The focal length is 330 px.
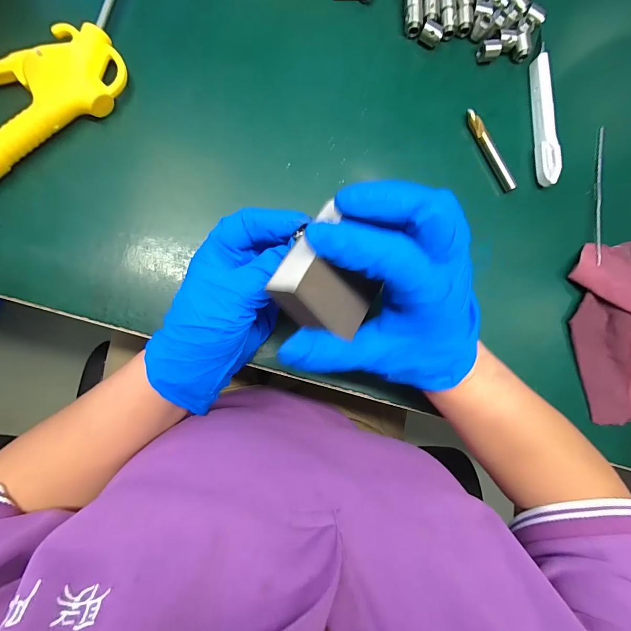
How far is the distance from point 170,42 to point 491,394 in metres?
0.36

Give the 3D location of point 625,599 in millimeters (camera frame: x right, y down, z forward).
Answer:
(179, 164, 193)

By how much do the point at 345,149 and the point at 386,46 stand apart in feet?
0.36

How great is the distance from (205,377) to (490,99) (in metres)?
0.35

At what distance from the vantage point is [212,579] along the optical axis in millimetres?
152

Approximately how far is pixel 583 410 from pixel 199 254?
358 mm

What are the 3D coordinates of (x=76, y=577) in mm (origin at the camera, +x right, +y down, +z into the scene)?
(-102, 111, 142)

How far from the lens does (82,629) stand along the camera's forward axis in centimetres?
12.9

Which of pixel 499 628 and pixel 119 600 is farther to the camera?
pixel 499 628

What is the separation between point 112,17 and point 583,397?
0.51 m

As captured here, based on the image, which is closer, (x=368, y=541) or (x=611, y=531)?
(x=368, y=541)

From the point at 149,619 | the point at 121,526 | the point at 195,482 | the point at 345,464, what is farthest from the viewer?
the point at 345,464

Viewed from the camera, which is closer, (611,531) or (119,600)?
(119,600)

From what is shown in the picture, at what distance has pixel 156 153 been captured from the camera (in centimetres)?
26.7

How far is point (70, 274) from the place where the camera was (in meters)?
0.25

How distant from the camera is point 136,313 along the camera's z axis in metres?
0.26

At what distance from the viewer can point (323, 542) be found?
6.93 inches

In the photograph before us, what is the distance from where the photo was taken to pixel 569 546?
226 millimetres

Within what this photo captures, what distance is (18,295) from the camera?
23.8 centimetres

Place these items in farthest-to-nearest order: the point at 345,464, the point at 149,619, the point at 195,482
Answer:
the point at 345,464 → the point at 195,482 → the point at 149,619

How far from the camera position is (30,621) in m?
0.13

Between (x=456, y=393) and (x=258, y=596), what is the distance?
0.515 feet

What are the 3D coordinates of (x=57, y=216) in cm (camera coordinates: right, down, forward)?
(-19.5, -7.5, 25.3)
